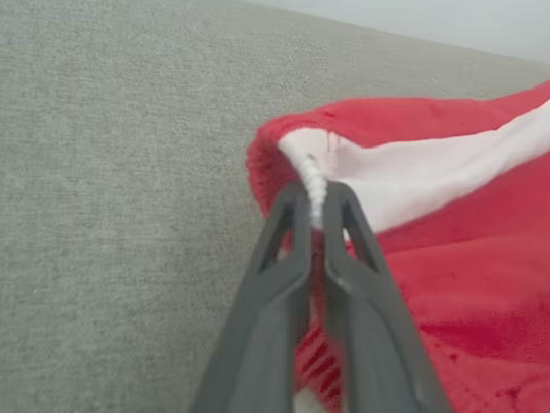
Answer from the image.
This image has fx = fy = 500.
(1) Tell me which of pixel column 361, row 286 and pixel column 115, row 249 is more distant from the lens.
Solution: Looks like pixel column 115, row 249.
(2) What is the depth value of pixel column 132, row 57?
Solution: Its depth is about 19.8 cm.
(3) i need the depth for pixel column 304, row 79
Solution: That's 23.2 cm.
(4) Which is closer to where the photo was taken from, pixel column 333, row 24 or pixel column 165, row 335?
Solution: Pixel column 165, row 335.
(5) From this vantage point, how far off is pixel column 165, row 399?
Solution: I'd say 11.6 cm.
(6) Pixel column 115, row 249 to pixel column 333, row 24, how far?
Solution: Around 23.0 cm.
